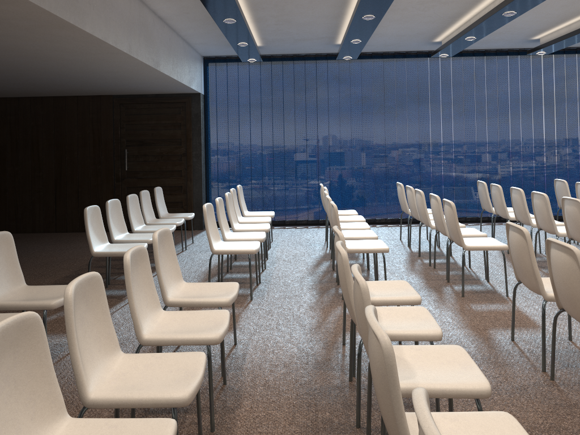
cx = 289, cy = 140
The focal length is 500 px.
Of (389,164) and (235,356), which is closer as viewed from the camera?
(235,356)

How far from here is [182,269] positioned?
5.99 meters

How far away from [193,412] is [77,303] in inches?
42.0

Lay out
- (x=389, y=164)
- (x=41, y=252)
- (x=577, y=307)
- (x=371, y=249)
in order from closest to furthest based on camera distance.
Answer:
(x=577, y=307) < (x=371, y=249) < (x=41, y=252) < (x=389, y=164)

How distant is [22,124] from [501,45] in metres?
8.63

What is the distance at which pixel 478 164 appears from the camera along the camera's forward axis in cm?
899

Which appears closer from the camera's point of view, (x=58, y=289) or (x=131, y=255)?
(x=131, y=255)

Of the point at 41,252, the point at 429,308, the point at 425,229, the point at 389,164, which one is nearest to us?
the point at 429,308

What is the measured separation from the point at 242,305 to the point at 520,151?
6.55 meters

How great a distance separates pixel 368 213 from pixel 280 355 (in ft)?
18.9

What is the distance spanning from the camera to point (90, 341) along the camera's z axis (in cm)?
222

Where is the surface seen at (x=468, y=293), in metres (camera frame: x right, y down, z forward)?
(1.72, 1.48, 4.80)

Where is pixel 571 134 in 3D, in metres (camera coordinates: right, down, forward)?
(5.08, -0.11, 8.97)

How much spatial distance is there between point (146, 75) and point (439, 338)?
208 inches

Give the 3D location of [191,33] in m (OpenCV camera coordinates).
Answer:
(-1.46, -1.58, 7.31)

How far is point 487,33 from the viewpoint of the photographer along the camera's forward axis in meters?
6.63

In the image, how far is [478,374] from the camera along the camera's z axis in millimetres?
2122

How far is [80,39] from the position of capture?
4481 mm

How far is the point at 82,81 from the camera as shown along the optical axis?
7.18m

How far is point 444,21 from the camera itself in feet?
22.6

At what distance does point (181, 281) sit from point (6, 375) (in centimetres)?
200

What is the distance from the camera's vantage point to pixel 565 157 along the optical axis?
899cm

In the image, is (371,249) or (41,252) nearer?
(371,249)
